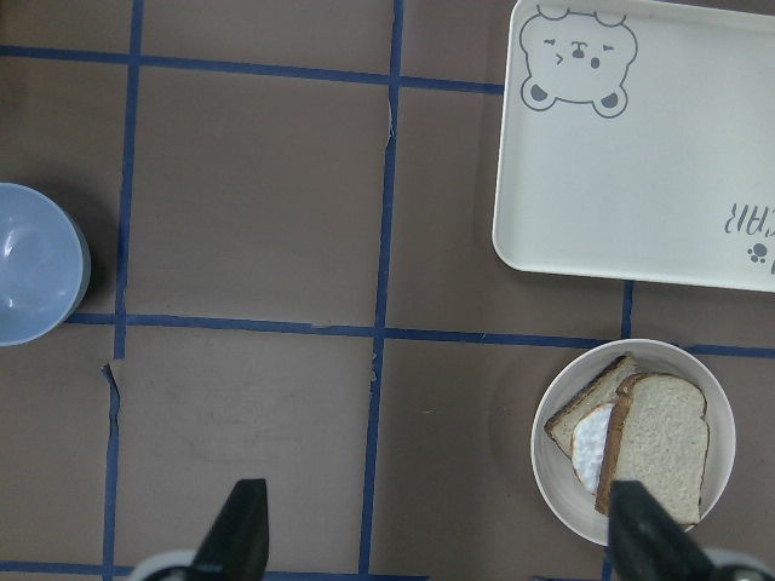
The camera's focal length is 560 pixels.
Measured from the fingertips, the bread near <658, 429> is 42.8cm away.
Looking down the gripper's axis, the fingertips are behind the plate near <563, 493> by 36.0cm.
From the hand's current position, the plate near <563, 493> is to the right.
